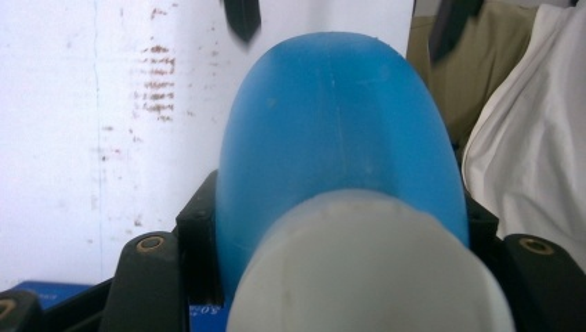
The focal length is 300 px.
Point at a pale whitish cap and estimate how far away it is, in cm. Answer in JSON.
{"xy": [361, 266], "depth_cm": 5.8}
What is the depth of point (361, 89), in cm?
8.7
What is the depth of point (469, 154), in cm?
38.9
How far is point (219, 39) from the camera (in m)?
0.288
